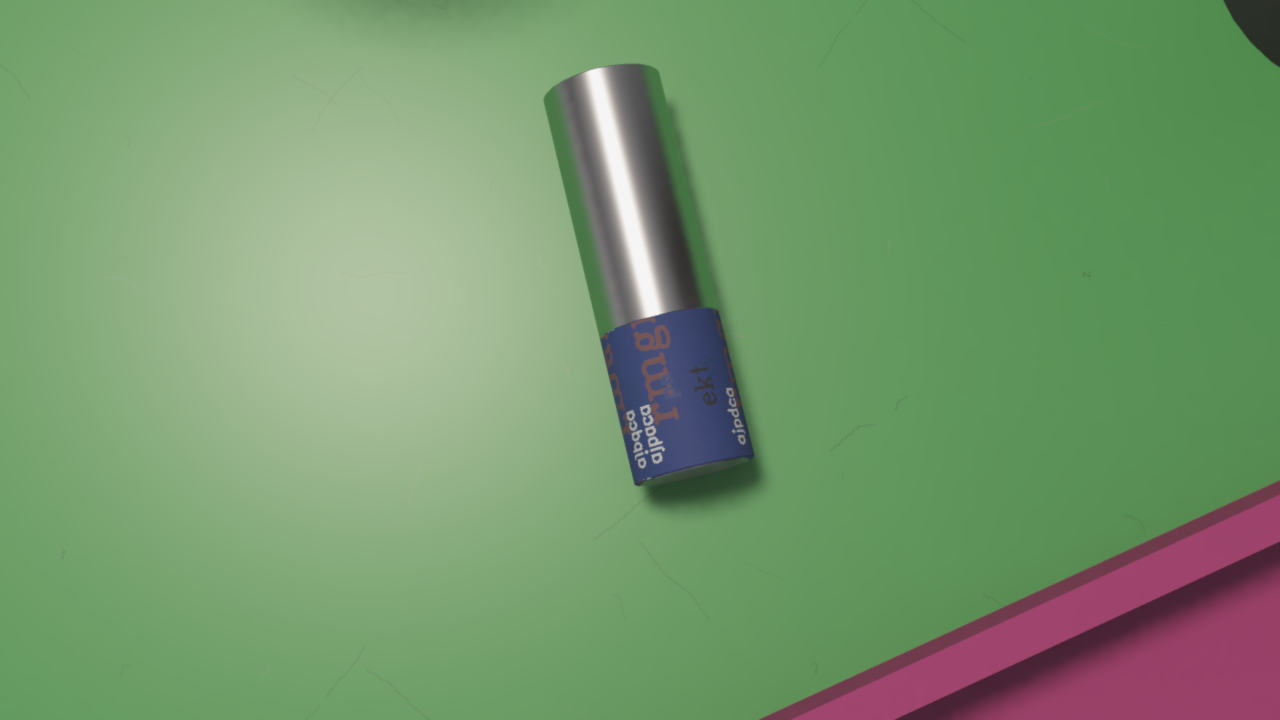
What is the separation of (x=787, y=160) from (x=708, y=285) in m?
0.034

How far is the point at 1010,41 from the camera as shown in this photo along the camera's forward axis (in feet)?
0.968

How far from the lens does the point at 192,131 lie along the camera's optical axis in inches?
11.49

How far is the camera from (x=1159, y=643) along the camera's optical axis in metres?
0.275

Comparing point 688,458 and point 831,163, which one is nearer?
point 688,458

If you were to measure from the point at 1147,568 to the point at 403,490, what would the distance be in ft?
0.412

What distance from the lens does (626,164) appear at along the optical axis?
26.9 centimetres

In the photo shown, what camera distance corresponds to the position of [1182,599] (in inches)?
10.87

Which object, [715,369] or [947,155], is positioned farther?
[947,155]

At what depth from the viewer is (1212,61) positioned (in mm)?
295

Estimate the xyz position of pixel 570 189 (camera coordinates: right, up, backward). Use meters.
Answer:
(-0.012, 0.029, -0.275)

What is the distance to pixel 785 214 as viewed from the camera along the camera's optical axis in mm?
290

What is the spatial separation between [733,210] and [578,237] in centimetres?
3.2

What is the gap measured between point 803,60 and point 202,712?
0.157 m

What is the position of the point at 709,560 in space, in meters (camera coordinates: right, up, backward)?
(0.012, -0.035, -0.280)

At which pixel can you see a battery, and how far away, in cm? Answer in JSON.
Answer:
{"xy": [647, 275], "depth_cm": 26.6}

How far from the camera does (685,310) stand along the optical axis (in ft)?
0.874
